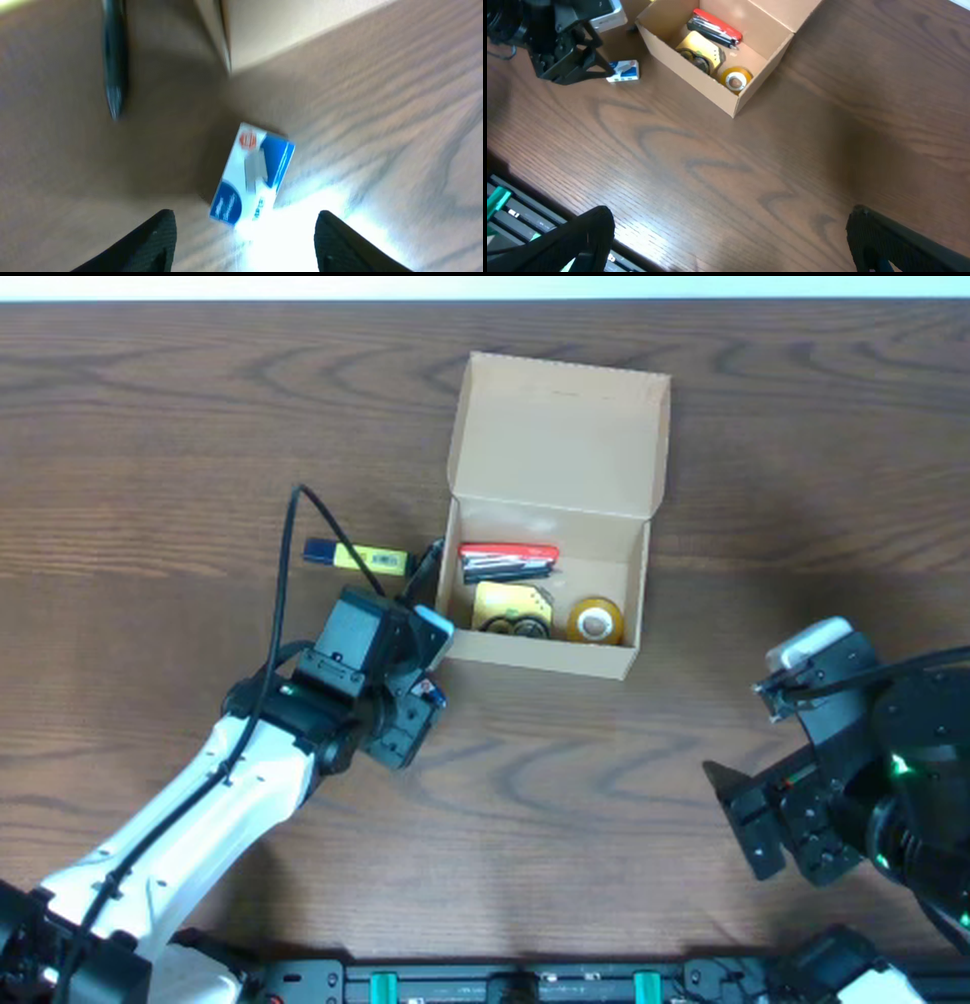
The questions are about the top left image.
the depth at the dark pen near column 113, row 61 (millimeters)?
approx. 130 mm
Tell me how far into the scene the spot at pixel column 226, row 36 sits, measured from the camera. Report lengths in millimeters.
approx. 139 mm
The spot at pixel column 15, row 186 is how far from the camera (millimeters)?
approx. 137 mm
